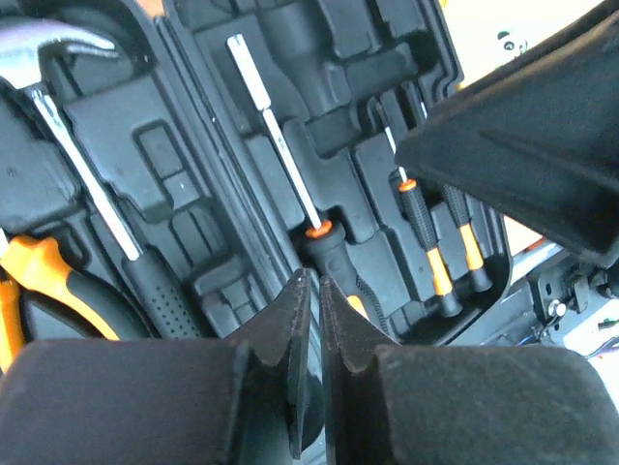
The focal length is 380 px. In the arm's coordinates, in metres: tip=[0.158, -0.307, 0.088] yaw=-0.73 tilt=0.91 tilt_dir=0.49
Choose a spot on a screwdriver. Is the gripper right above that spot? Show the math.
Screwdriver: at (325, 246)
Where the gripper would land: (276, 268)
Gap right in the picture ≈ 0.025 m
Gap up in the picture ≈ 0.011 m
Picture right, in the arm's axes = (cos(yaw), sin(yaw)) = (cos(-0.73), sin(-0.73)) = (0.745, -0.667)
Picture up, in the arm's axes = (-sin(yaw), cos(yaw)) = (0.667, 0.745)
Move = gap right · picture right + gap up · picture up = 0.025 · (0.745, -0.667) + 0.011 · (0.667, 0.745) = (0.026, -0.008) m
New position = tip + move = (0.158, -0.307) + (0.026, -0.008) = (0.184, -0.315) m
Length of the move = √(0.026² + (-0.008)²) = 0.027 m
Lined up (within 0.02 m)? 0.027 ≥ 0.02, so no
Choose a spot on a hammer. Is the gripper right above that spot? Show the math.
Hammer: at (24, 38)
Where the gripper would land: (276, 268)
Gap right in the picture ≈ -0.107 m
Gap up in the picture ≈ 0.094 m
Picture right, in the arm's axes = (cos(yaw), sin(yaw)) = (cos(-0.73), sin(-0.73)) = (0.745, -0.667)
Picture up, in the arm's axes = (-sin(yaw), cos(yaw)) = (0.667, 0.745)
Move = gap right · picture right + gap up · picture up = -0.107 · (0.745, -0.667) + 0.094 · (0.667, 0.745) = (-0.017, 0.141) m
New position = tip + move = (0.158, -0.307) + (-0.017, 0.141) = (0.141, -0.166) m
Length of the move = √((-0.017)² + 0.141²) = 0.142 m
Lined up (within 0.02 m)? 0.142 ≥ 0.02, so no
